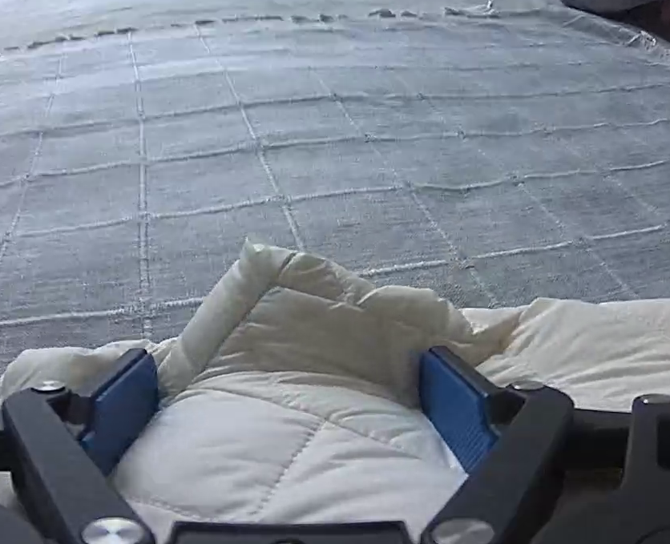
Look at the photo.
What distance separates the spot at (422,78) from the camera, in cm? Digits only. 49.8
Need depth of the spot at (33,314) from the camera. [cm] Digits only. 23.4
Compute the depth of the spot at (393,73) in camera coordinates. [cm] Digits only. 50.0
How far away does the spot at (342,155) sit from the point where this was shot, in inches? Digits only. 14.6
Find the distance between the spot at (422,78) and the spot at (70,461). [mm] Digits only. 479
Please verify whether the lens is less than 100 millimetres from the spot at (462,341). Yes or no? no
